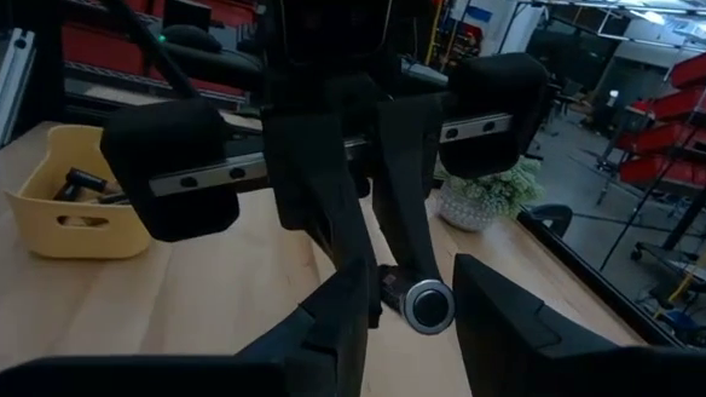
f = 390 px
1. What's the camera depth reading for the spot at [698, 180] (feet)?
The range from the camera to the spot at [698, 180] is 10.1 ft.
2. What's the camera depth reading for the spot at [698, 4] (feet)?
The camera is separated from the spot at [698, 4] by 12.9 ft.
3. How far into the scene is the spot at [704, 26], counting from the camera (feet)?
From the look of it, the spot at [704, 26] is 12.8 ft from the camera.
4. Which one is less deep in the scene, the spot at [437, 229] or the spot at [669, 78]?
Between the spot at [669, 78] and the spot at [437, 229], the nearer to the camera turns out to be the spot at [437, 229].
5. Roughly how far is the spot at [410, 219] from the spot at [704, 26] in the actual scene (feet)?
A string stretched from the spot at [410, 219] to the spot at [704, 26] would measure 17.9 ft.
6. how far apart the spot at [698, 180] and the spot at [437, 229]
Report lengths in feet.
Between the spot at [698, 180] and the spot at [437, 229], the distance is 12.1 ft.
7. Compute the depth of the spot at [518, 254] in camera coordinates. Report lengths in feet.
The spot at [518, 254] lies at roughly 1.8 ft from the camera.
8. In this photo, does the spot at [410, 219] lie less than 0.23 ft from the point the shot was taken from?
No
